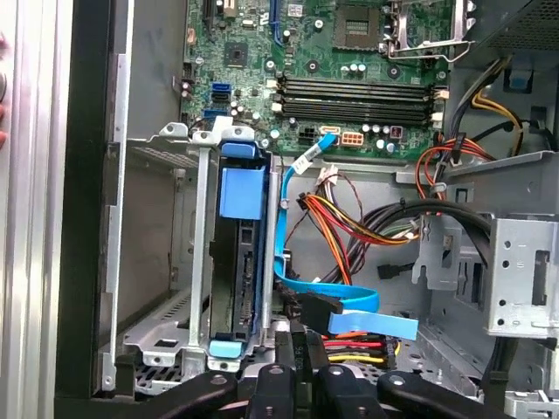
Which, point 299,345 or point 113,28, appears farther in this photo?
point 113,28

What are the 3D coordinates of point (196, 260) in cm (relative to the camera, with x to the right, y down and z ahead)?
(-4.6, 2.5, 18.8)

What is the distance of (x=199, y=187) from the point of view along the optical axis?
0.187m

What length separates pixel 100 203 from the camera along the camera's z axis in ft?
0.557

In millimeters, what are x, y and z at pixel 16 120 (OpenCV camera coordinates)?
(-266, -95, 345)

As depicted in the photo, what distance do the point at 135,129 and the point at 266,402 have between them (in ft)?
0.692

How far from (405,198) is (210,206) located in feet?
0.701

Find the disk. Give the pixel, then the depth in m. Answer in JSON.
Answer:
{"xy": [238, 262], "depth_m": 0.189}

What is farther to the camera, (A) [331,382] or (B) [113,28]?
(B) [113,28]

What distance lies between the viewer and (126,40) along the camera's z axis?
0.173 metres

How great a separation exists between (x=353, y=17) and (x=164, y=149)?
0.224 metres

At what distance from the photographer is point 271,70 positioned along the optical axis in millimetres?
321

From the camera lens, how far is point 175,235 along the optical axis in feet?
1.111

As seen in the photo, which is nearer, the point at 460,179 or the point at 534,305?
the point at 534,305

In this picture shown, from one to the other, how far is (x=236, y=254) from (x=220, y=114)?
0.576 feet

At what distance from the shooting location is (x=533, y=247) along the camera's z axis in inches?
6.91

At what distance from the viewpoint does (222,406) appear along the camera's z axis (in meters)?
0.099

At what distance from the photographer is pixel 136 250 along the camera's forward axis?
0.249m
